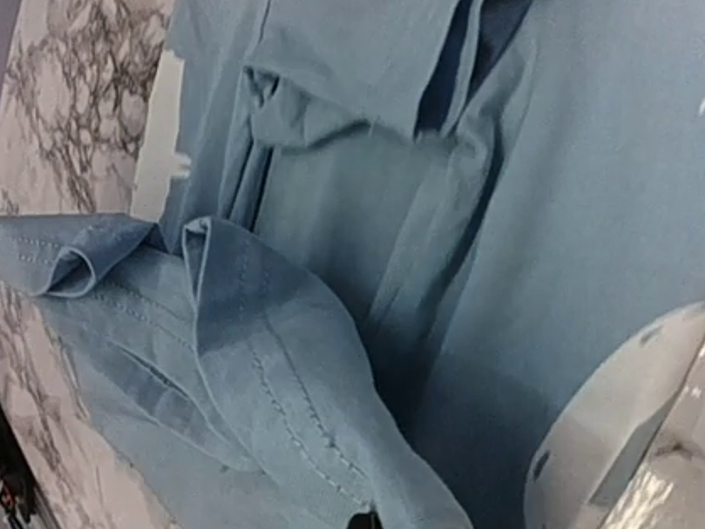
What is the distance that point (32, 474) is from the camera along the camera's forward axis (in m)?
0.495

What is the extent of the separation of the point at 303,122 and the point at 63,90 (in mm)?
304

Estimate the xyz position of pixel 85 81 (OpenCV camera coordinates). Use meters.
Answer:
(-0.191, -0.128, 0.372)

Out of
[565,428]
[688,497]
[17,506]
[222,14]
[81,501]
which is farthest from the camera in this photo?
[17,506]

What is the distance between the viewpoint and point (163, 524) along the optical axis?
30.2 centimetres

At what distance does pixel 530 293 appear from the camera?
153 millimetres

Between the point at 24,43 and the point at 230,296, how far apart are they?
51.3cm

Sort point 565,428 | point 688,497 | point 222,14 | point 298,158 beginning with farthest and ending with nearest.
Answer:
1. point 222,14
2. point 298,158
3. point 565,428
4. point 688,497

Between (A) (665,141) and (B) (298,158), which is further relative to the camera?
(B) (298,158)

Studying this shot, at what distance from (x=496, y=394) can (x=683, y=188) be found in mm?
76

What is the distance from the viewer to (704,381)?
4.80 inches

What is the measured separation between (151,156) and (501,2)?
207mm

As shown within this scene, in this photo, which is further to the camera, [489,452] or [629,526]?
[489,452]

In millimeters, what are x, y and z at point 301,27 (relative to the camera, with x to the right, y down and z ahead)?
(-19, -88, 204)

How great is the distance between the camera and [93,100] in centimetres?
35.7

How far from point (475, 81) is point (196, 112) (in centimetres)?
15.1

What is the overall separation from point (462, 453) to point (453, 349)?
0.104ft

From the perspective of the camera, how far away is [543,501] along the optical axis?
149mm

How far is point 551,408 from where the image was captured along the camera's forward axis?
0.148 metres

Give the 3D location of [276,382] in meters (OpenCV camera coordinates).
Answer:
(-0.019, 0.030, 0.144)

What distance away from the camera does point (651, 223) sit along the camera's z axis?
0.131m

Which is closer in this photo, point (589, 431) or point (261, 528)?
point (589, 431)

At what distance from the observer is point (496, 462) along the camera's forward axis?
0.518ft
